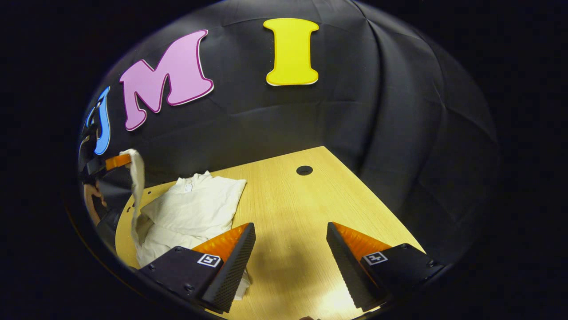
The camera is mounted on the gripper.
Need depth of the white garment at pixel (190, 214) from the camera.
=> 344 mm.
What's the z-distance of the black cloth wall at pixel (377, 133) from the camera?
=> 506 mm.
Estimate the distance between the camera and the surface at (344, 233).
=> 111 mm.
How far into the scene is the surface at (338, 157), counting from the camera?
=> 636 mm.
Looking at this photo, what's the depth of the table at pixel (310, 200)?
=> 361 mm.
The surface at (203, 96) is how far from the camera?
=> 321 mm.
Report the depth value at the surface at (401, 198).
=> 504 mm.
